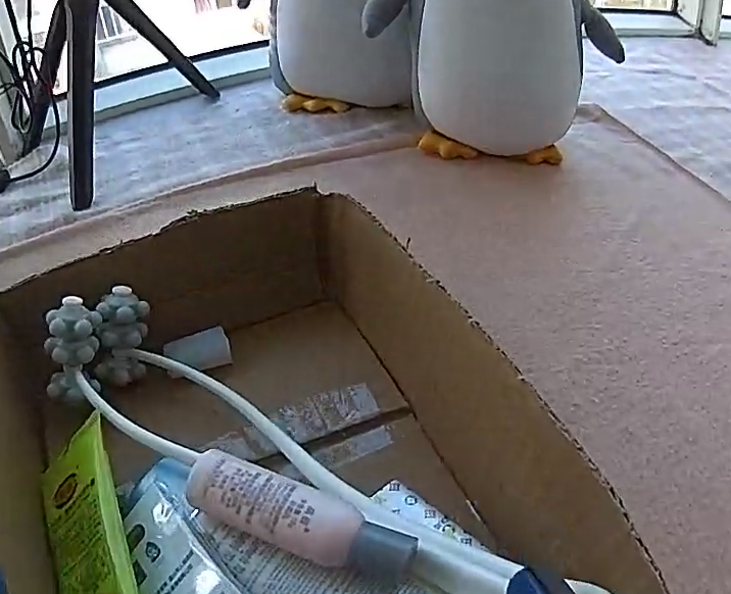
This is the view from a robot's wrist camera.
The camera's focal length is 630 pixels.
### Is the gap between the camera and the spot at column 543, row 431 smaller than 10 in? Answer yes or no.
Yes.

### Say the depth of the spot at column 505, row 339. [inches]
12.0 in.

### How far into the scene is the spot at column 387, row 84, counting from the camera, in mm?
494 mm.

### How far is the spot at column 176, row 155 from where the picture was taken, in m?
0.467 m.

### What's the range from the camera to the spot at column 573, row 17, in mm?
384 mm.

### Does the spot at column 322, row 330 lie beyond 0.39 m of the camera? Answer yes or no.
No.

